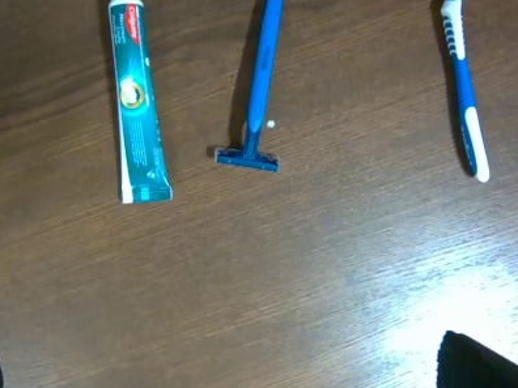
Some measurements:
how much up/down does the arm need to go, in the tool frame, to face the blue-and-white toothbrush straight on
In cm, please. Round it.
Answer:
up: 8
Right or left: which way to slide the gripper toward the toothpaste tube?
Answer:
left
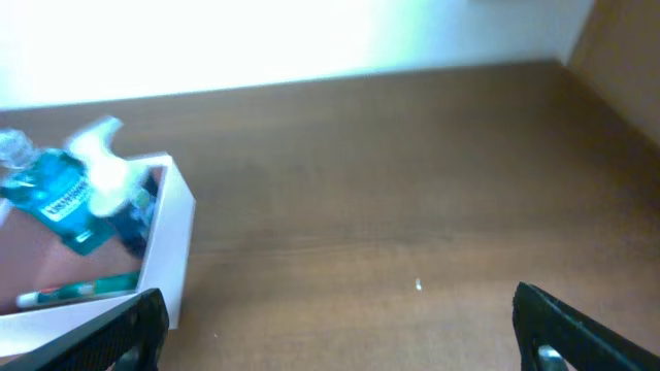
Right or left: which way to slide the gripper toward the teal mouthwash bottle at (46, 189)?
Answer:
left
